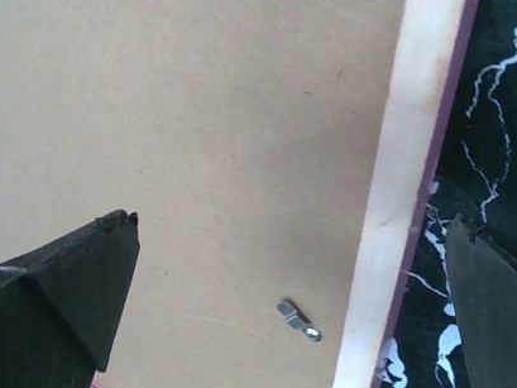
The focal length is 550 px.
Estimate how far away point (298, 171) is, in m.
0.198
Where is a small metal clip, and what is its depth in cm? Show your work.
Position in the image: (297, 321)
Endpoints: (279, 301), (317, 342)
Size in pixels = √((317 - 279)² + (342 - 301)²) = 56 px
Actual size ≈ 2.3 cm
Depth = focal length × actual size / size in pixels = 550 × 2.3 / 56 = 22.6 cm
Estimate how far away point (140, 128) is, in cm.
22.8
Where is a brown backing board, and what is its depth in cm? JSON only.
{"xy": [85, 47], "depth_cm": 22.4}
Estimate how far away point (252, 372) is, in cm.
26.0
